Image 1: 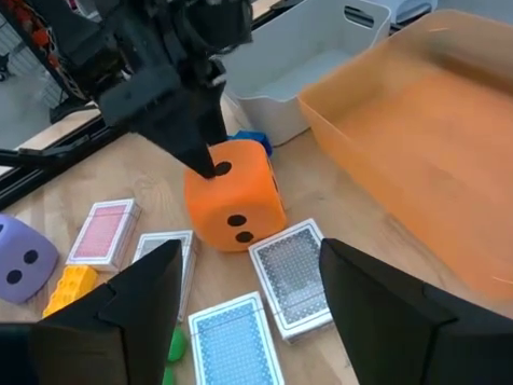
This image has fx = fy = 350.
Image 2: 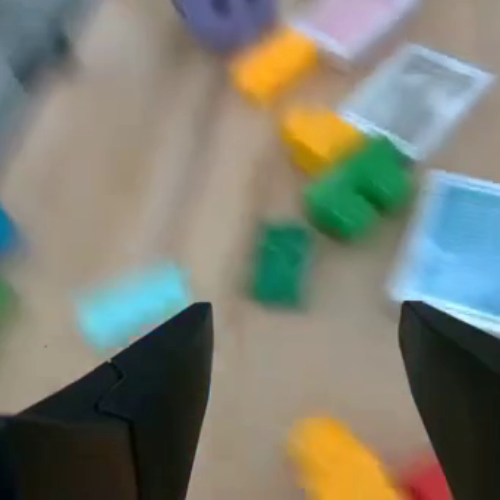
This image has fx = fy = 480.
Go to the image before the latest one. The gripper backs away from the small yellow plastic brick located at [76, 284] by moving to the right.
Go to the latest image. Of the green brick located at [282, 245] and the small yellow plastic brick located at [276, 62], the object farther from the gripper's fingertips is the small yellow plastic brick.
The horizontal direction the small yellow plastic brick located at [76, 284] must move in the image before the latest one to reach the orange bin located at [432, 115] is right.
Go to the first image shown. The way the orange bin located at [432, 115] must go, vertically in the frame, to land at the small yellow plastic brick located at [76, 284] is down.
